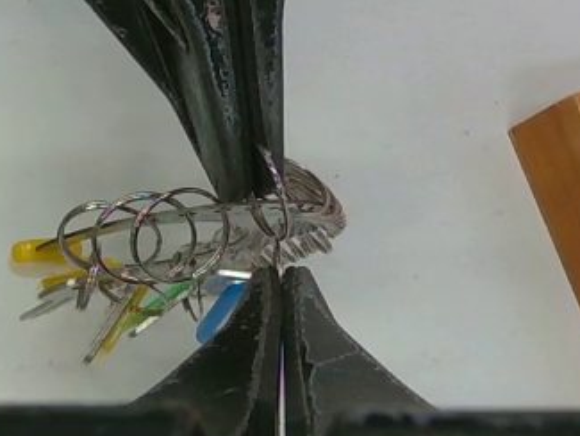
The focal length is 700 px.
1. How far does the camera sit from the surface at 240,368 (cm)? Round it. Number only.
9
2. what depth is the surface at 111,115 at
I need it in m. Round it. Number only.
0.28
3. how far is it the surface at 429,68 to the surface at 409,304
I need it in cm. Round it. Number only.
12
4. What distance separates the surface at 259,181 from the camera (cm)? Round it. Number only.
15
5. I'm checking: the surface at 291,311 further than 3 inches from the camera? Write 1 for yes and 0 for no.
1
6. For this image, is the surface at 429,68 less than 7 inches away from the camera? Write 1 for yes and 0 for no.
0
